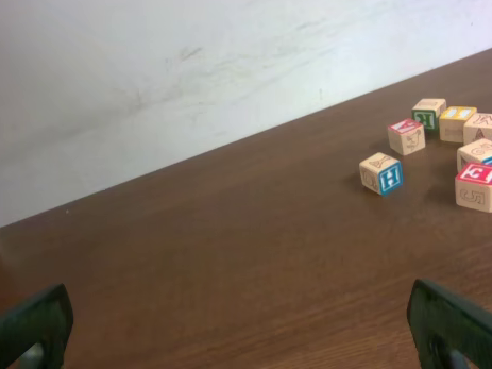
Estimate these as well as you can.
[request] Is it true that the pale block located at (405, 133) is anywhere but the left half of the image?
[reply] yes
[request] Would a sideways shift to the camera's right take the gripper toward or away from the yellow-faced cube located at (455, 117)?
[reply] toward
